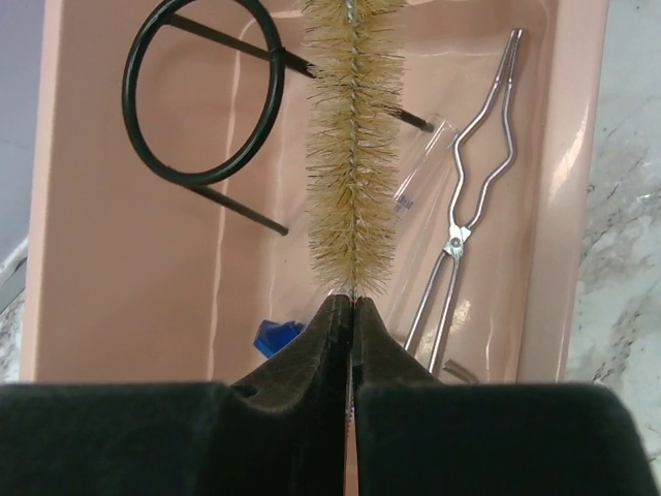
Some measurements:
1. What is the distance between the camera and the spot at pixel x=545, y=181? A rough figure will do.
11 cm
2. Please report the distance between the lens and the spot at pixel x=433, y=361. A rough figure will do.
26 cm
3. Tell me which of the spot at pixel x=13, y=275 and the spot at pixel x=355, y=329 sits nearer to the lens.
the spot at pixel x=355, y=329
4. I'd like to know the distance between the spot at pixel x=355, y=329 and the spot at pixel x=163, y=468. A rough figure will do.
8 cm
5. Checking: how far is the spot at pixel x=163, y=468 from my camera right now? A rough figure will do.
3 cm
